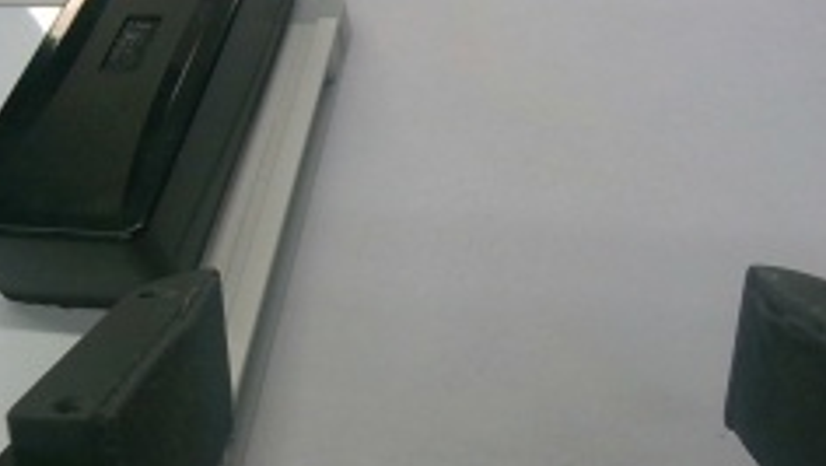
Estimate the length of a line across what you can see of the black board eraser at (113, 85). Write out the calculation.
Physical size ≈ 5.5 cm
Edges: (44, 44), (236, 159)
Size in the image = √((236 - 44)² + (159 - 44)²) = 224 px
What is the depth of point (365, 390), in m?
0.172
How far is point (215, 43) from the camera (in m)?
0.188
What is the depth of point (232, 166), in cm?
19.9
